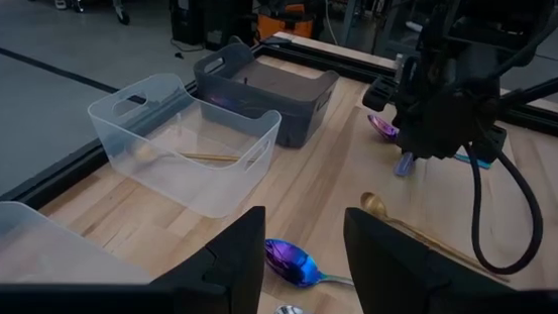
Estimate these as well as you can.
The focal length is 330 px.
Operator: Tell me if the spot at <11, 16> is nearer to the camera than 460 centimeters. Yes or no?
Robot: yes
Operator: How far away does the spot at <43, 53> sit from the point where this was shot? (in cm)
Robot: 256.8 centimeters
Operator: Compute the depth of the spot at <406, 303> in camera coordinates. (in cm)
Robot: 6.6 centimeters
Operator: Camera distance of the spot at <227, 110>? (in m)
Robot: 0.487 meters
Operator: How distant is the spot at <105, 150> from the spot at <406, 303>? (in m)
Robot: 0.400 meters
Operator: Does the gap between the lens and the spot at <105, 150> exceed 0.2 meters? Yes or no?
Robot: yes
